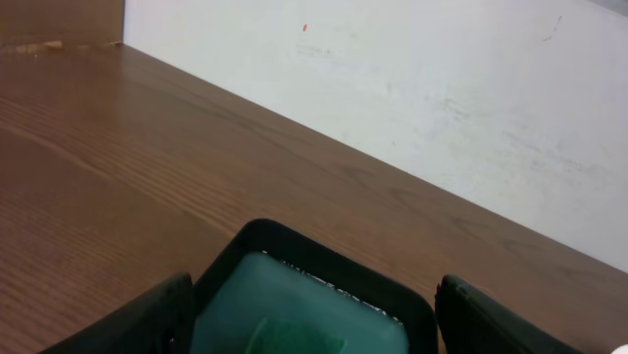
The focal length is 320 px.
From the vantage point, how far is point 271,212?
377 mm

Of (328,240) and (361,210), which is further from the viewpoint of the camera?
(361,210)

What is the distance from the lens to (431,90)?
0.55 metres

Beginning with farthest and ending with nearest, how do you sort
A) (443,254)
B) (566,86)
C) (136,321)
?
1. (566,86)
2. (443,254)
3. (136,321)

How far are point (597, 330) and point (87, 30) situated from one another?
93.0cm

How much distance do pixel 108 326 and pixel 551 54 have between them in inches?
24.27

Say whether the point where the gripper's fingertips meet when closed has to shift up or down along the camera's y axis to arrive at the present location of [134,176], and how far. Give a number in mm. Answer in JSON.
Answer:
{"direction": "up", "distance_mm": 35}

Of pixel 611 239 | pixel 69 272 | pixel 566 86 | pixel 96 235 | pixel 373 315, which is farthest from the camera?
pixel 611 239

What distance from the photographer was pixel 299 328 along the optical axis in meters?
0.24

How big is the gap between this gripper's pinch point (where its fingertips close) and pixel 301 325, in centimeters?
16.7

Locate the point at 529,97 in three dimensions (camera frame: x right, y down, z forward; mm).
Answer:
(344, -129, 510)

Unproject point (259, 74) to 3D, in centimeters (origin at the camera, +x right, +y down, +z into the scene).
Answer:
(-11.0, -19.9, 61.5)

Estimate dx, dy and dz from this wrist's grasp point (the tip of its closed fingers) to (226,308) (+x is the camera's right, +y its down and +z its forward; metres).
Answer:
(-0.071, 0.071, 0.160)

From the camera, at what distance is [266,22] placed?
57.0 cm

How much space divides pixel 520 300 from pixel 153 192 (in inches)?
18.39

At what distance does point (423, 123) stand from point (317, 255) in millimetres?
366

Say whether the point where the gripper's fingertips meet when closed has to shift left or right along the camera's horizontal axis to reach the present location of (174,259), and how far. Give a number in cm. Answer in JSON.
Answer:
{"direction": "left", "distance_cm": 12.4}

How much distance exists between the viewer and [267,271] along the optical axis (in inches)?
11.77

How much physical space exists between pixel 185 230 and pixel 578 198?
636 mm

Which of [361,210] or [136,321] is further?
[361,210]

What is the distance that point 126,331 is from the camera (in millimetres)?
62

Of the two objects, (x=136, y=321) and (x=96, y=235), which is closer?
(x=136, y=321)

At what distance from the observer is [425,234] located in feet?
1.51

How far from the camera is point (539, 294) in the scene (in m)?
0.44

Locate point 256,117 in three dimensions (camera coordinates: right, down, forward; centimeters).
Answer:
(-10.8, -10.9, 57.9)

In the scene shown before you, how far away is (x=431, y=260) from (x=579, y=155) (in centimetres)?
34.1

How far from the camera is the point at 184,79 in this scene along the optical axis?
608mm
